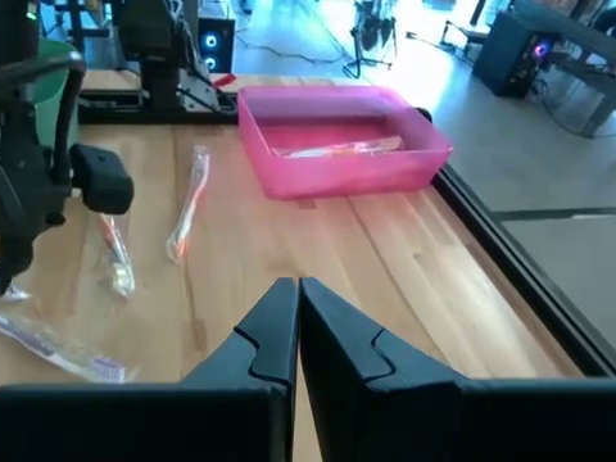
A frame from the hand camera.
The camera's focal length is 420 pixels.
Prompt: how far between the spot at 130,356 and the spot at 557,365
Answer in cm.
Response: 38.5 cm

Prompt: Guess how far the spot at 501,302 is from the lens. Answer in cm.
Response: 45.9 cm

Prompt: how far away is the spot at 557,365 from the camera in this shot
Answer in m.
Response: 0.410 m

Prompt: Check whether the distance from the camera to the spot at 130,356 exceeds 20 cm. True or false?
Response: true

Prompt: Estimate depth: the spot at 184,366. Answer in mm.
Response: 332 mm

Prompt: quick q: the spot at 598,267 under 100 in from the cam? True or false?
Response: true

